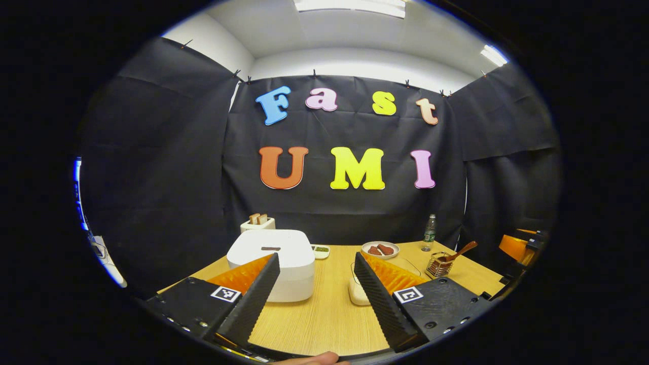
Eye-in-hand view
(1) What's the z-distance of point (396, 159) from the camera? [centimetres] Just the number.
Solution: 98.6
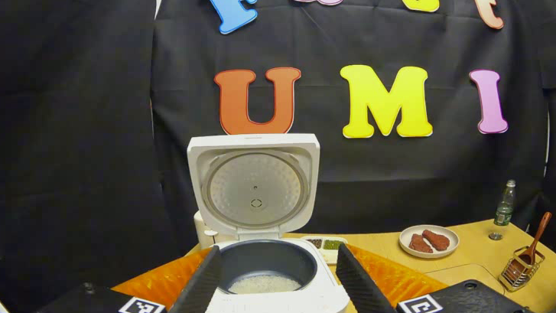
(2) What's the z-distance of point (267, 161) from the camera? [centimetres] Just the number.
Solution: 43.0
